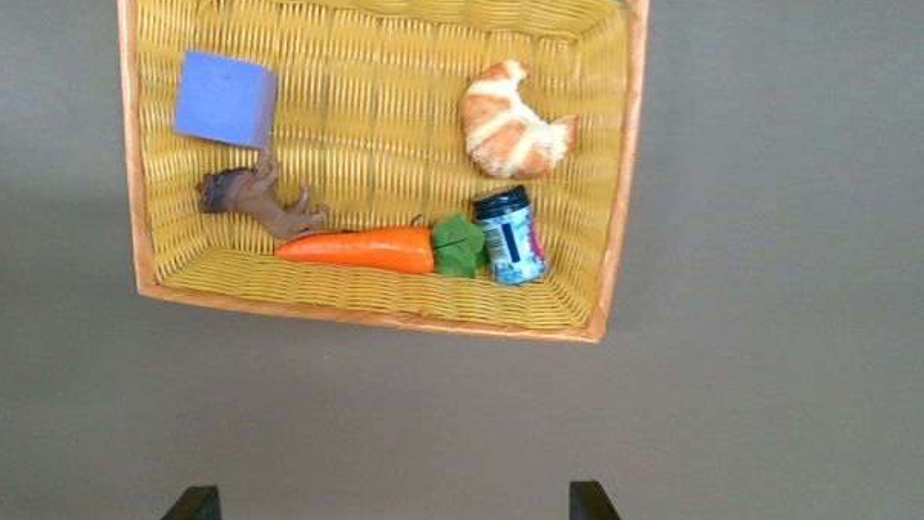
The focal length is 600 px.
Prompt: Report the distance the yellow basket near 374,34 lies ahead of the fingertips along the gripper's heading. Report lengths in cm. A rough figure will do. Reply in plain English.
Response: Counting only the direction the gripper points, the yellow basket near 374,34 is ahead of the jaw tips by 36 centimeters.

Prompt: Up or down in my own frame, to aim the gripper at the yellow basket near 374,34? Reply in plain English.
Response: In the gripper frame, pointing straight at the yellow basket near 374,34 requires the gripper to move up.

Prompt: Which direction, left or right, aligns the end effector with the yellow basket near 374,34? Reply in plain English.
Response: In this image, the yellow basket near 374,34 sits on the gripper's left.

